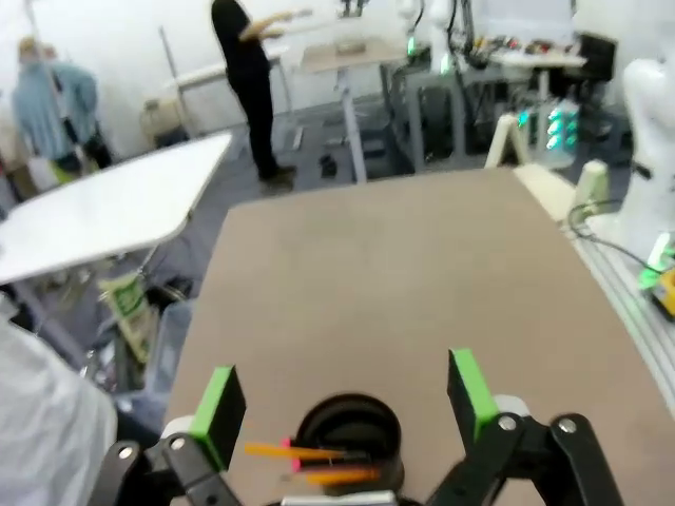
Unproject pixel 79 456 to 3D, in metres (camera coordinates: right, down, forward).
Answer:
(-0.380, 0.285, 0.406)

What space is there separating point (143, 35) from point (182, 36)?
1.527 feet

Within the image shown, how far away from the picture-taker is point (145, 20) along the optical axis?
3083 mm

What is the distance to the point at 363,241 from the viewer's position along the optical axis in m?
0.621

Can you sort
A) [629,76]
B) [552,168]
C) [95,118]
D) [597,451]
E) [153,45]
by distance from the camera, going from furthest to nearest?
1. [153,45]
2. [552,168]
3. [95,118]
4. [629,76]
5. [597,451]

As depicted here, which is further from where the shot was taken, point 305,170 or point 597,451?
point 305,170

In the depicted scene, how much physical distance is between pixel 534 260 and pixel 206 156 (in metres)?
0.944

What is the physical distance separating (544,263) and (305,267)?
368 millimetres

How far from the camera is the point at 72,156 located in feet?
6.521

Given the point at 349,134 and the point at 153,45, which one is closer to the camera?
the point at 349,134

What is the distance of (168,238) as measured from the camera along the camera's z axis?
0.766 meters

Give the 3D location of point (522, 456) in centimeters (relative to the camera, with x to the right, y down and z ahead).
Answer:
(5.0, 5.4, 8.7)

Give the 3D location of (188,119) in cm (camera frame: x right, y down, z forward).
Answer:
(-160.0, -146.9, 358.4)

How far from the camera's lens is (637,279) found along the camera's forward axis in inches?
23.88

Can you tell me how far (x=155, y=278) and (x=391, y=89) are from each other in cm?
221.8

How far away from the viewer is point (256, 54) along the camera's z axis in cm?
210.4

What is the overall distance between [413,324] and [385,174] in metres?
2.212

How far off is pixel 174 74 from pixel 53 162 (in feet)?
6.589

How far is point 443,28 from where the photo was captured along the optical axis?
197.5 centimetres

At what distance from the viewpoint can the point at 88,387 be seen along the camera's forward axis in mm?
516

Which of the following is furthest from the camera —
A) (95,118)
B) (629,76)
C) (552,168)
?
(552,168)

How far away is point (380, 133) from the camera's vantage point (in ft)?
8.310

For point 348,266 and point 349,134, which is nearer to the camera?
point 348,266
